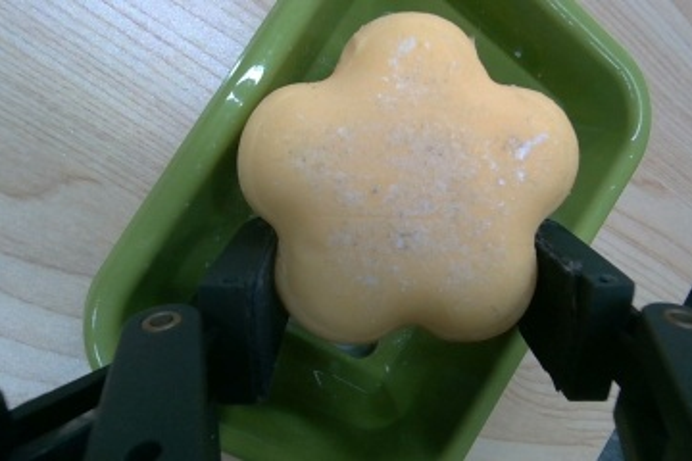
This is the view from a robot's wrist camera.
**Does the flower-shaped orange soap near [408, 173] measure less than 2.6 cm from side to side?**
No.

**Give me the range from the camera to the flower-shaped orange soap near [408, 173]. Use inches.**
About 2.8 in.

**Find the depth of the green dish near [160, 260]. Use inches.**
About 3.4 in.

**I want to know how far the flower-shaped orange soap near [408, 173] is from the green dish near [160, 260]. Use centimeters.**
About 5.4 cm.

